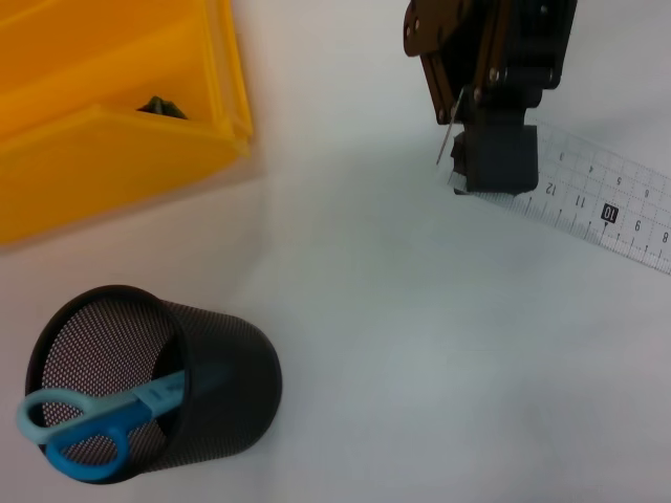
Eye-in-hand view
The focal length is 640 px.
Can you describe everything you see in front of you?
A black mesh cup lies on its side on a white surface, with a pair of blue-handled scissors inside it. A yellow-orange bin with a small dark object in it is at the upper left. At the upper right, a dark gripper is over a clear ruler with black markings.
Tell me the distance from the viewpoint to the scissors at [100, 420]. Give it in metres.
~0.276 meters.
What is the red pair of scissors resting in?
The scissors are blue; they're in a black mesh cup.
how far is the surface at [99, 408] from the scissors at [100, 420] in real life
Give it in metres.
~0.007 meters.
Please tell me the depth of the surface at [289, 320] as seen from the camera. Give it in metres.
~0.359 meters.
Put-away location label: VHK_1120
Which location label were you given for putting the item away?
The put-away location label is VHK_1120.
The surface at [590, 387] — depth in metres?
~0.303 meters.
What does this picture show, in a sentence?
A dark gripper is held over a clear ruler on a white surface, with a yellow-orange bin and a tipped-over black mesh cup holding blue scissors nearby.
